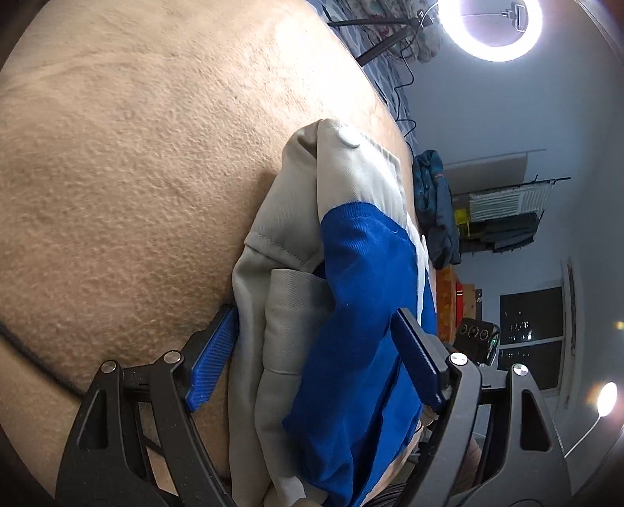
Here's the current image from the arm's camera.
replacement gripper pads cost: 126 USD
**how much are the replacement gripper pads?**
126 USD

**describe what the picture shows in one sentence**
A wrist-camera view of a black two-jaw gripper around a blue and light grey piece of fabric on a tan surface, with a room, lights and hanging clothes in the background.

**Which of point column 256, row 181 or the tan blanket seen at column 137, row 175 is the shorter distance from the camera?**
The tan blanket seen at column 137, row 175, it seems.

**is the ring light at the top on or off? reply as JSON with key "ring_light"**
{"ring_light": "on"}

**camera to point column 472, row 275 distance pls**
The depth is 298.0 cm.

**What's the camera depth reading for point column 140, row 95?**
Around 7.0 cm.

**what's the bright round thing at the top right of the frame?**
It's a ring light.

